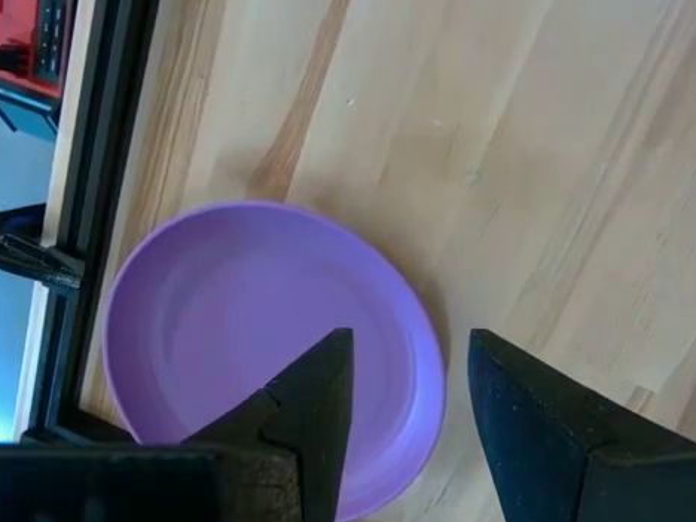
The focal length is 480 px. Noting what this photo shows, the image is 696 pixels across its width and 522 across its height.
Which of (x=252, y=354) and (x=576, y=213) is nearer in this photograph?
(x=576, y=213)

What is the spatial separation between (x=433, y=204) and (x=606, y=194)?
8.3 centimetres

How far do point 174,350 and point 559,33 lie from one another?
0.272 meters

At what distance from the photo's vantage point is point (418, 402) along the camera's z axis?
10.32 inches

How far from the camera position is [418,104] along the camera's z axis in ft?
0.777

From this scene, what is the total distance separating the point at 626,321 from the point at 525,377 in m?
0.197

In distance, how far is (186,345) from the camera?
0.983ft

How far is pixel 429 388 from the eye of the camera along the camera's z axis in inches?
10.03

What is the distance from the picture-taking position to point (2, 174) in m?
1.381

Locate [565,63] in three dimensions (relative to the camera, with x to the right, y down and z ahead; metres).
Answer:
(0.101, -0.091, 0.217)

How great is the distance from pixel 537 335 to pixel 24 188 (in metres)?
1.519

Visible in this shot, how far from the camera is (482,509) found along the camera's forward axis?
284mm

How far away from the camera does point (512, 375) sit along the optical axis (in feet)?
0.259

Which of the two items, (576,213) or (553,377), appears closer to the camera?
(553,377)

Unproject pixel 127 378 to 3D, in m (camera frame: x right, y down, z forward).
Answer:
(-0.133, 0.071, 0.295)

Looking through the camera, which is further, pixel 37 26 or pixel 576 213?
pixel 37 26

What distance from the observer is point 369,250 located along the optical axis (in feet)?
0.789
